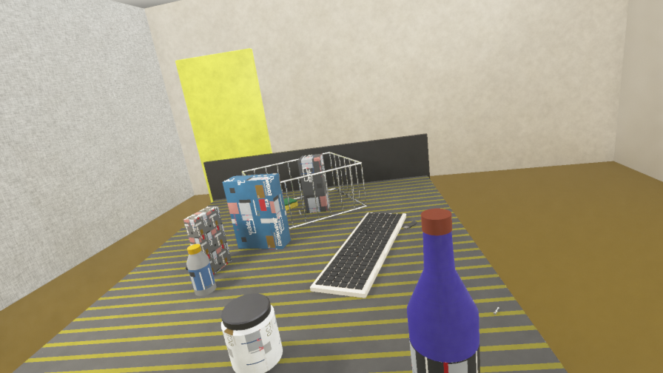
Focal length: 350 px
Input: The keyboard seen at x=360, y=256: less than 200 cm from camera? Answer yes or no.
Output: yes
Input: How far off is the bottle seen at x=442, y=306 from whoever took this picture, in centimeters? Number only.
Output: 35.3
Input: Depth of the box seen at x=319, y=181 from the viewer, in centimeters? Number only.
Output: 123.0
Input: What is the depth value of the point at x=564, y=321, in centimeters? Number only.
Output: 172.5
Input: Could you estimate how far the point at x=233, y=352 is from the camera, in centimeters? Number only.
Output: 56.1
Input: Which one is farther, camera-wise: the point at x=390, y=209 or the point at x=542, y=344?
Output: point at x=390, y=209
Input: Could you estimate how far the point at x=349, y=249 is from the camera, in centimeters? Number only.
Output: 92.0
